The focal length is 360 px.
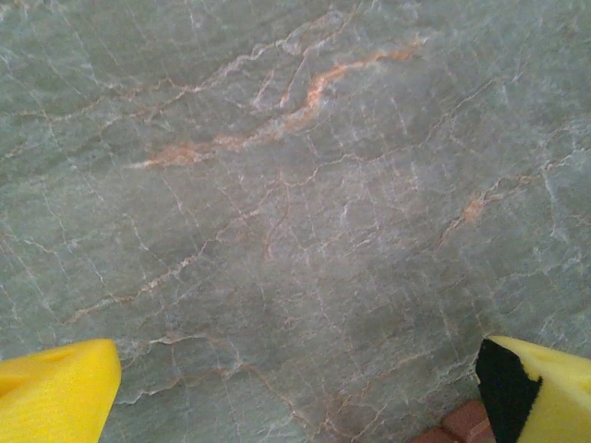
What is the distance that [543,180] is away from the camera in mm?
229

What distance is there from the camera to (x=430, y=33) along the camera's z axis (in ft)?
0.708

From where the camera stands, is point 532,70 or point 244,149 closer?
point 244,149

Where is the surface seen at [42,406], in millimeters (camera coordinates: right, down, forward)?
(-45, 33, 65)

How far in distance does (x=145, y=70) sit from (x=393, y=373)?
194 mm

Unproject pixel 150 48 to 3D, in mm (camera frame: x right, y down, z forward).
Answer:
(-66, -82, 171)

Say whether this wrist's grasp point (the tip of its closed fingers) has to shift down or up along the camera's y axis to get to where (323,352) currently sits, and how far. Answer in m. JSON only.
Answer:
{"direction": "down", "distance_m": 0.030}

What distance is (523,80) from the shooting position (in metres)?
0.232

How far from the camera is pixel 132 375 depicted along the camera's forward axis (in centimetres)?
15.6

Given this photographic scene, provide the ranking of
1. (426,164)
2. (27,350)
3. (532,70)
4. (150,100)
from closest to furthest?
(27,350) < (150,100) < (426,164) < (532,70)

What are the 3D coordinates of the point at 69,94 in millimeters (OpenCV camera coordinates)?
(-98, -57, 159)

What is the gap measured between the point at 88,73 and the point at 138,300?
0.343ft

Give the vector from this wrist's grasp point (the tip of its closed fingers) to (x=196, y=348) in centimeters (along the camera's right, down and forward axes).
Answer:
(-4.4, 2.2, 7.0)

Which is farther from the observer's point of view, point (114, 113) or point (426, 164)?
point (426, 164)

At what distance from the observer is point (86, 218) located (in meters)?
0.157

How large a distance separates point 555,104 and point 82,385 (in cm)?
29.5

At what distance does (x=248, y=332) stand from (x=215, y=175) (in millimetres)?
76

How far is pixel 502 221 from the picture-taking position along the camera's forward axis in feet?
0.712

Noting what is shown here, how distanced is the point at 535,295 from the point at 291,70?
0.195m

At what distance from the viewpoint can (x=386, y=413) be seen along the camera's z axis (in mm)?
185

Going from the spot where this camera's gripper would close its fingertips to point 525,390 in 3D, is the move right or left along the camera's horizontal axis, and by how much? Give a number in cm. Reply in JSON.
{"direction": "right", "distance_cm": 5.0}

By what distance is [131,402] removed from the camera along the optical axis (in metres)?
0.155

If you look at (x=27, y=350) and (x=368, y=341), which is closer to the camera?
(x=27, y=350)

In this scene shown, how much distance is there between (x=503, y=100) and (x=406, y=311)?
14.7cm

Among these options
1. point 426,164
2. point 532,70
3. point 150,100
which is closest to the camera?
point 150,100

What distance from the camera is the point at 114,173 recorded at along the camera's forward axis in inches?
6.36

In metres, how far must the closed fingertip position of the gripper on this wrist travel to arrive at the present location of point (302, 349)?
0.088
